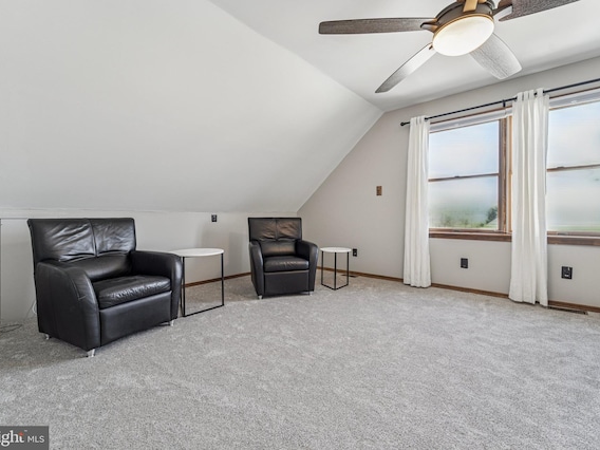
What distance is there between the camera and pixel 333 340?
216 centimetres

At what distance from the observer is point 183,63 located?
2293 mm

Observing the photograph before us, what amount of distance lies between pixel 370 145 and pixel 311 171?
104 cm

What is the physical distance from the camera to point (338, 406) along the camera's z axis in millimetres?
1409

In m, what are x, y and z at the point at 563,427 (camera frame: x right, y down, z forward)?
(1.22, 0.94, 1.22)

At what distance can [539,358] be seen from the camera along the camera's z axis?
1820 mm

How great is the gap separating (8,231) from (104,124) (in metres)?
1.38

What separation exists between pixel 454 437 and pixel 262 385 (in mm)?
989

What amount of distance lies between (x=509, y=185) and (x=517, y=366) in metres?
2.28

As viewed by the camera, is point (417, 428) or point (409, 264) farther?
point (409, 264)

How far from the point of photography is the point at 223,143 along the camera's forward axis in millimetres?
3193

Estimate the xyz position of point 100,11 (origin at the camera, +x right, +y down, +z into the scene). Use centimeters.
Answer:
(-125, -135, 181)

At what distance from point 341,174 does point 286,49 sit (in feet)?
8.07

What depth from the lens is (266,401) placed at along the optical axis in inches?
57.3

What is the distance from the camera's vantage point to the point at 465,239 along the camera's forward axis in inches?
137

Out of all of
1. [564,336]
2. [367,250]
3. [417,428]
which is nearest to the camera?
[417,428]

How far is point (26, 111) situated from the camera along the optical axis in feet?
6.79

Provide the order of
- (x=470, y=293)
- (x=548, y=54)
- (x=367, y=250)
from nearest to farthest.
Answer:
1. (x=548, y=54)
2. (x=470, y=293)
3. (x=367, y=250)

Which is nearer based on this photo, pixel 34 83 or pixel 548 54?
pixel 34 83

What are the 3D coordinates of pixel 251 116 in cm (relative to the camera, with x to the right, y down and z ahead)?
(-51, -118, 306)

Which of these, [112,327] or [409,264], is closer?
[112,327]

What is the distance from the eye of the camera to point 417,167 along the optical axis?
12.1 ft

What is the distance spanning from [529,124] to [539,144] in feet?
0.80
